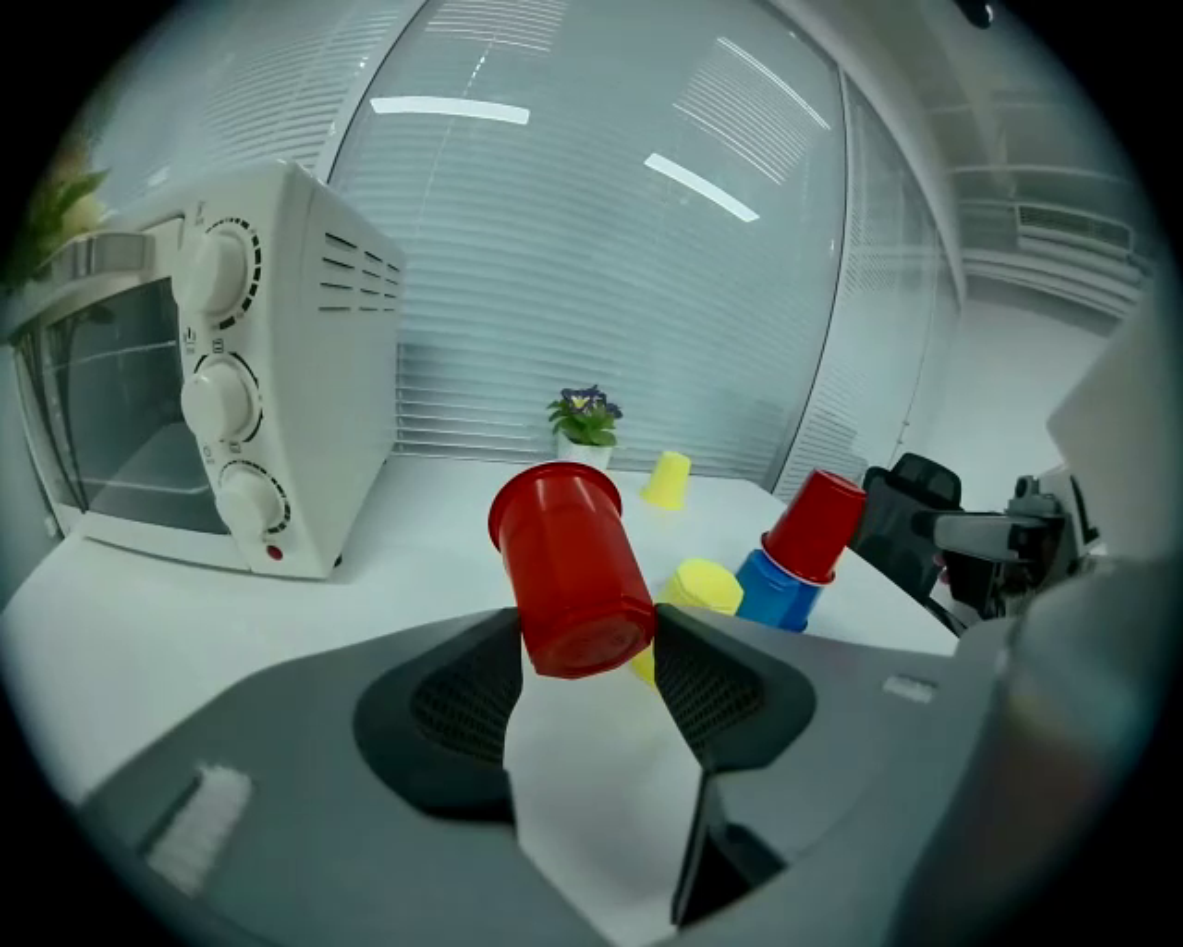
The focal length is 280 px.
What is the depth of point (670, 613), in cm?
8.7
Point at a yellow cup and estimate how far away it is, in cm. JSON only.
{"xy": [662, 491], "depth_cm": 41.8}
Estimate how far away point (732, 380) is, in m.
0.56
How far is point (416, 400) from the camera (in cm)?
38.8
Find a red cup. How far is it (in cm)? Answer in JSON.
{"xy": [585, 607], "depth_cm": 8.4}
